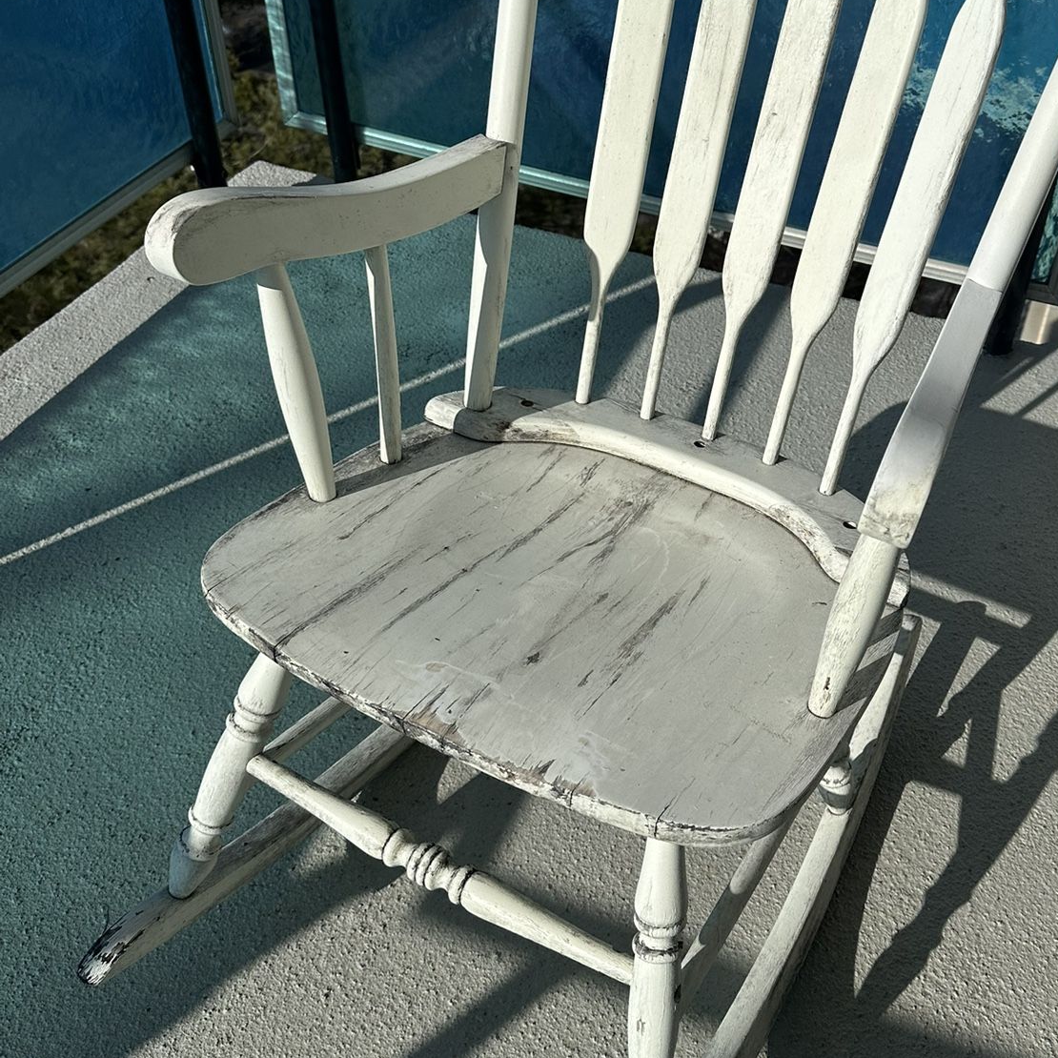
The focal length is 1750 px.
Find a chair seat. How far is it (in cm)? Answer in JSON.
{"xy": [559, 625], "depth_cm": 119.4}
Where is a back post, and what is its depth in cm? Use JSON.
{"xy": [515, 47], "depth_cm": 131.0}
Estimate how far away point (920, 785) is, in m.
1.59
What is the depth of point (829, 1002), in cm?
140.8
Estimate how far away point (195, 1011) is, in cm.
136.2
